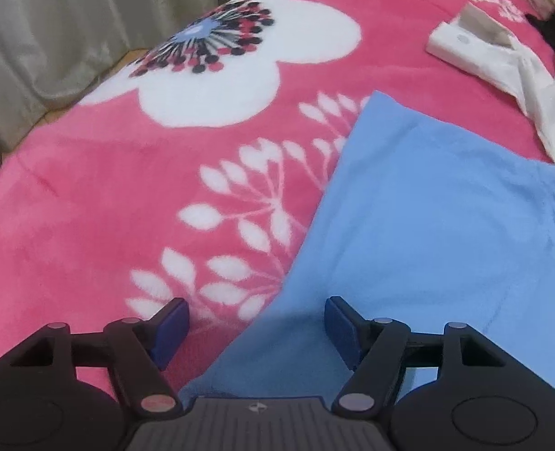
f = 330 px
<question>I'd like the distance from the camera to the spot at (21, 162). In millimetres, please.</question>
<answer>198 mm</answer>
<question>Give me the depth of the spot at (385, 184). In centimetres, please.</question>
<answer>18.3 cm</answer>
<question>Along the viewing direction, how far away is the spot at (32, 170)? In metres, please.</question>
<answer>0.192 m</answer>
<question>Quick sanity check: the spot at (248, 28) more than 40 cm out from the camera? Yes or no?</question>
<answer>no</answer>
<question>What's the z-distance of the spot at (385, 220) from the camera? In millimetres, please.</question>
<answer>174 mm</answer>
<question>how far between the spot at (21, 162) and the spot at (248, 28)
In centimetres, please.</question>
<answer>21.0 cm</answer>
